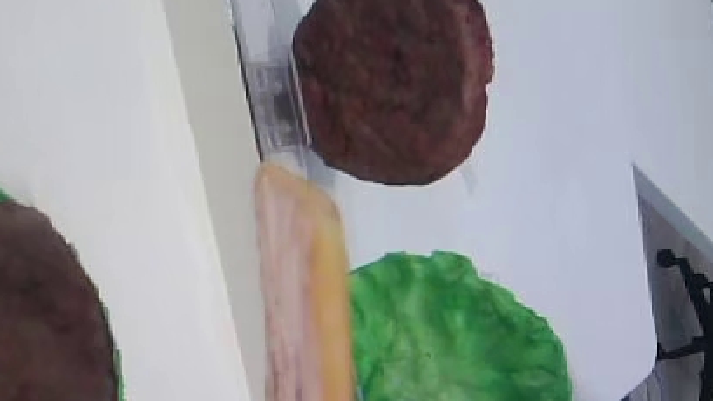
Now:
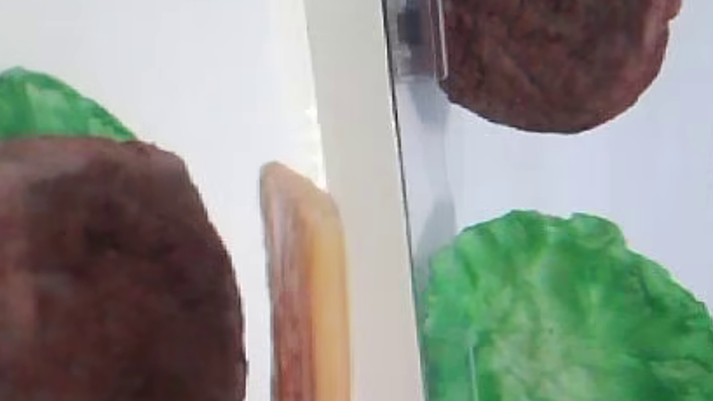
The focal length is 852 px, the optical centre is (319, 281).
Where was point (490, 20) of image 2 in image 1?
[348, 95]
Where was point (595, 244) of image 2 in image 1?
[453, 276]
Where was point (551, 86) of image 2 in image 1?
[400, 145]
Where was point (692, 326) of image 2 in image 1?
[537, 339]
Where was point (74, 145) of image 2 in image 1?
out of view
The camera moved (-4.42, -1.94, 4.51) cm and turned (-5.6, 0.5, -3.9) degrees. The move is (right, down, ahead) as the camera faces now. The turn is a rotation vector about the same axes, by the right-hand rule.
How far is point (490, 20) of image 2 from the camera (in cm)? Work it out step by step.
In image 1: (348, 95)
Lens distortion: small
With the camera's turn undone = (348, 95) rotated by (5.6, -0.5, 3.9) degrees = (357, 8)
Parallax in x = 357 − 490 = -133 px
Pixels from centre = 357 − 319 = 38 px
Depth = (focal length × move right − pixels from centre × move ahead) ÷ parallax = (852 × (-4.42) − 38 × 4.51) ÷ (-133) = (-3765.84 − 171.38) ÷ (-133) = -3937.22 ÷ (-133) = 29.6 cm
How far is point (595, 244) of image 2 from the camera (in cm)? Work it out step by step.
In image 1: (453, 276)
Lens distortion: small
With the camera's turn undone = (453, 276) rotated by (5.6, -0.5, 3.9) degrees = (449, 201)
Parallax in x = 449 − 595 = -146 px
Pixels from centre = 449 − 319 = 130 px
Depth = (focal length × move right − pixels from centre × move ahead) ÷ parallax = (852 × (-4.42) − 130 × 4.51) ÷ (-146) = (-3765.84 − 586.3) ÷ (-146) = -4352.14 ÷ (-146) = 29.8 cm
